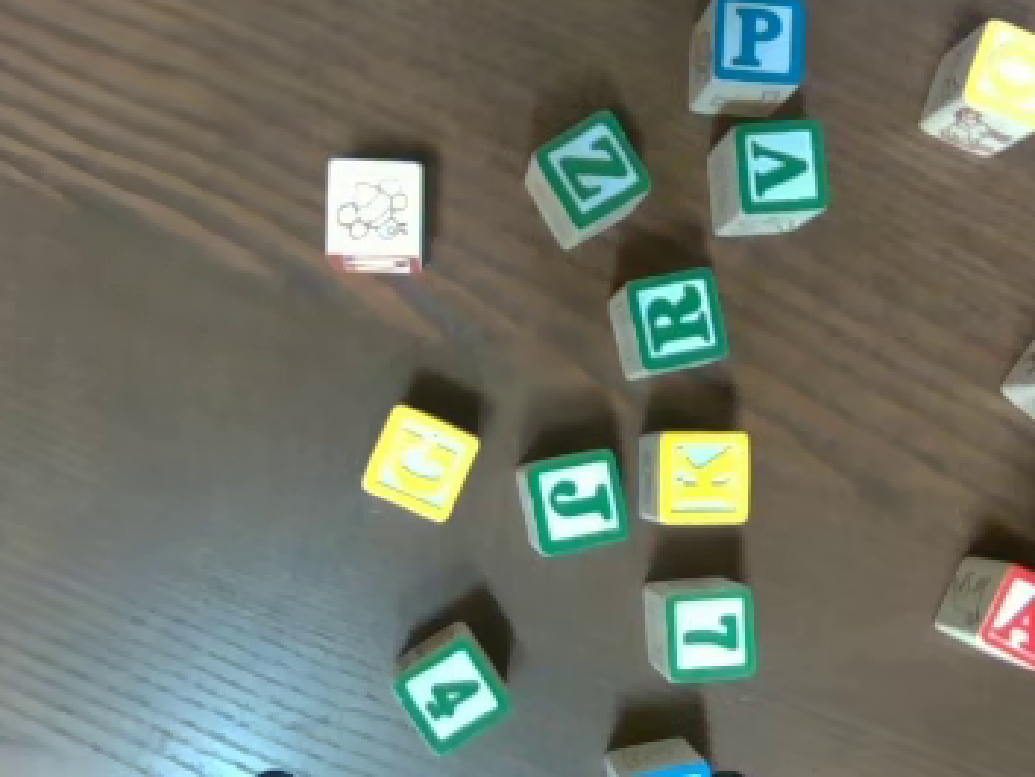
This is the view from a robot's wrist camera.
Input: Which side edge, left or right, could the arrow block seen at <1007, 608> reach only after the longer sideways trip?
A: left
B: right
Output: A
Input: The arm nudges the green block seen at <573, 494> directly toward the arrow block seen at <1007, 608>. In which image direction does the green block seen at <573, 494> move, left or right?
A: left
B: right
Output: B
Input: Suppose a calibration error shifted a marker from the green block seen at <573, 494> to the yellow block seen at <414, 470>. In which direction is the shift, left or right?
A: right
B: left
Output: B
